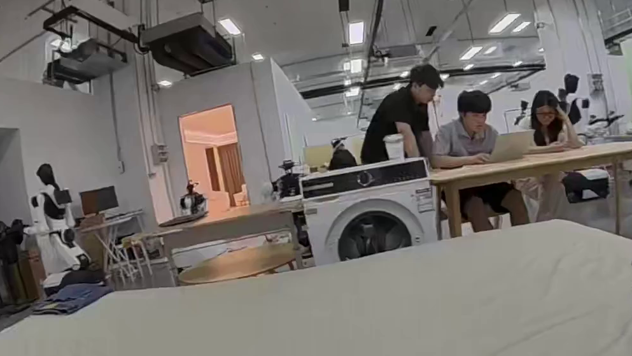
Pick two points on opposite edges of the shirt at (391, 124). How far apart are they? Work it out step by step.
Physical size ≈ 48.2 cm
Opposite edges: (363, 142), (423, 105)
Apparent size = √((423 − 363)² + (142 − 105)²) = 70 px
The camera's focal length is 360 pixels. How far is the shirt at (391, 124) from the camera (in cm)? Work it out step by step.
Depth = focal length × physical size / apparent size = 360 × 48.2 / 70 = 247.9 cm
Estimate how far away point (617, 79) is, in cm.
549.5
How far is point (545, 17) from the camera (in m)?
5.692
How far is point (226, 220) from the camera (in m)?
1.689
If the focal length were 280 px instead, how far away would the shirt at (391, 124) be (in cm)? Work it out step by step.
Depth = focal length × physical size / apparent size = 280 × 48.2 / 70 = 192.8 cm
